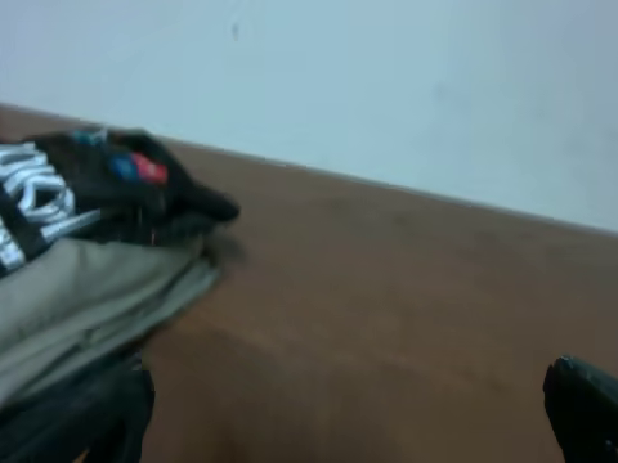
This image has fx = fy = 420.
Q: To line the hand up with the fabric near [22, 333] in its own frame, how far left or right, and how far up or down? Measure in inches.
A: left: 6.6 inches, down: 2.7 inches
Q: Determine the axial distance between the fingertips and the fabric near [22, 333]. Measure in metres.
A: 0.096 metres
